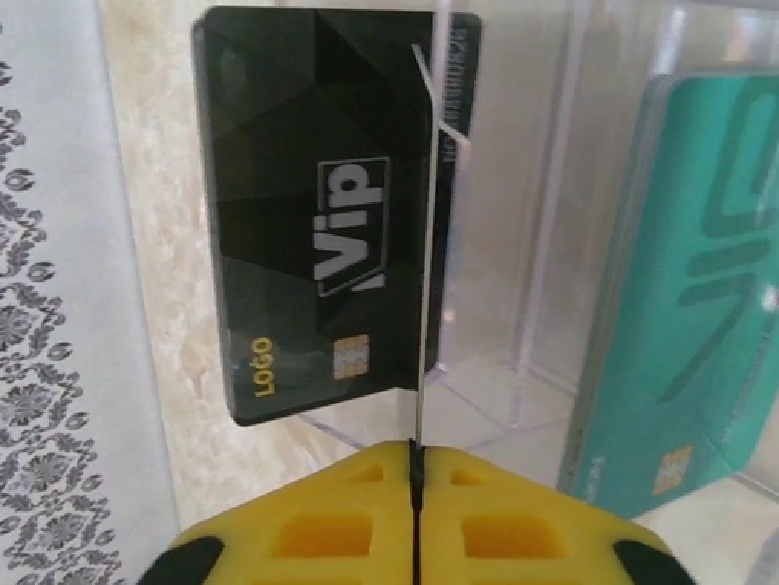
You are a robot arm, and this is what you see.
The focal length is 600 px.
- Of the black VIP card @ (x=314, y=97) and the teal card @ (x=753, y=160), how many sit further right in the photo than the teal card @ (x=753, y=160): one or none?
A) none
B) one
- A)
- In a mirror-image copy of the picture, is the teal card @ (x=753, y=160) farther right than the black VIP card @ (x=314, y=97)?
A) yes
B) no
- B)
